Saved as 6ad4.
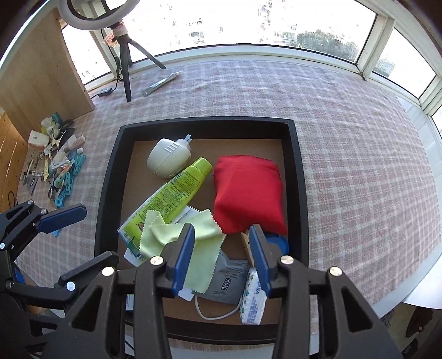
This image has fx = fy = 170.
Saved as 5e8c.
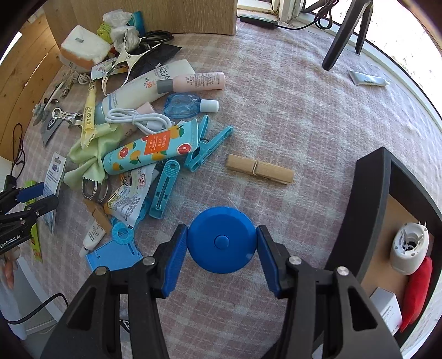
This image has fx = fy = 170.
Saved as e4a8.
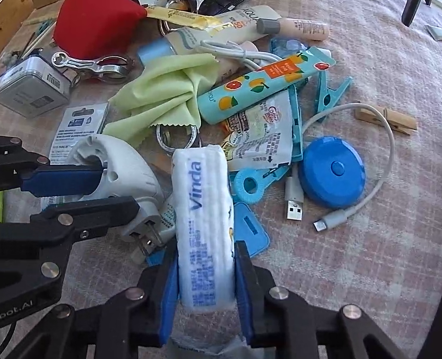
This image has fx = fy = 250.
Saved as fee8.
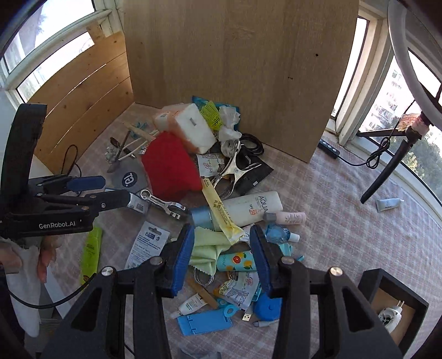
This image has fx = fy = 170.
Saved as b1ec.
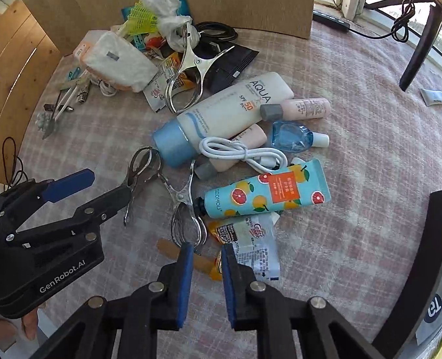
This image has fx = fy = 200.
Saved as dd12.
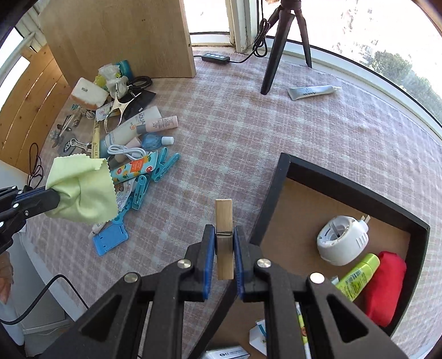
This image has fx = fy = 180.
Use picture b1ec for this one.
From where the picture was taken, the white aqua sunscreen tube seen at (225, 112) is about 17cm away.
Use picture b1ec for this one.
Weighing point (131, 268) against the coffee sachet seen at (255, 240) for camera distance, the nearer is the coffee sachet seen at (255, 240).
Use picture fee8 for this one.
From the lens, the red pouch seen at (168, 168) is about 26cm away.
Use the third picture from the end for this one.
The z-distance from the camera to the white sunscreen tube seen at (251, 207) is 25cm.
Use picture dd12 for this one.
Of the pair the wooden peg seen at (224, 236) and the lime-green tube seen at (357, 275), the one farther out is the lime-green tube.
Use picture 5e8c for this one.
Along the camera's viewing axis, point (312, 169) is 15cm out.
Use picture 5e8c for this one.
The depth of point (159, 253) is 9cm.
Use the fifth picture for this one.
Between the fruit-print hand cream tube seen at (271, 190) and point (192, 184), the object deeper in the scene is point (192, 184).
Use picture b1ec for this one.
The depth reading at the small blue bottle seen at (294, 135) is 17cm.
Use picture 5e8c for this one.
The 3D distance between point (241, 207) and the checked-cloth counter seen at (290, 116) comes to 11cm.
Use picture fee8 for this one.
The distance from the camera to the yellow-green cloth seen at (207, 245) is 22cm.
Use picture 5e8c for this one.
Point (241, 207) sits 15cm from the camera.
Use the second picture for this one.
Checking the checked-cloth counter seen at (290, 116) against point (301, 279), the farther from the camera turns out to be the checked-cloth counter seen at (290, 116).
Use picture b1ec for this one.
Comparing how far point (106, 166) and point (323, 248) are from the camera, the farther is point (106, 166).
